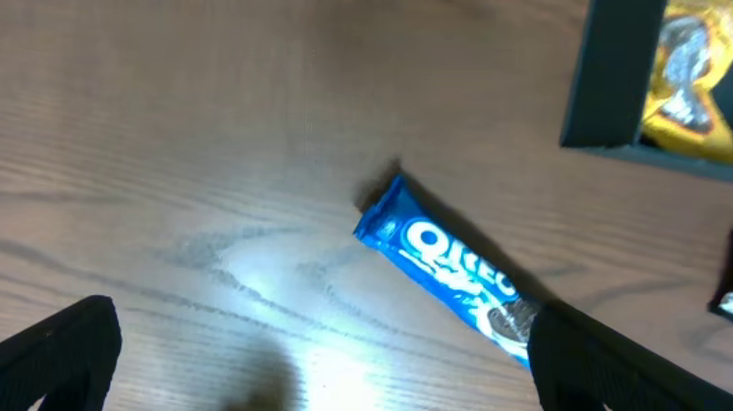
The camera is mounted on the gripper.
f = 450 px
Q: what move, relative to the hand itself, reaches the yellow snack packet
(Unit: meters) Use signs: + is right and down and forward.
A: +0.263, -0.029, +0.241
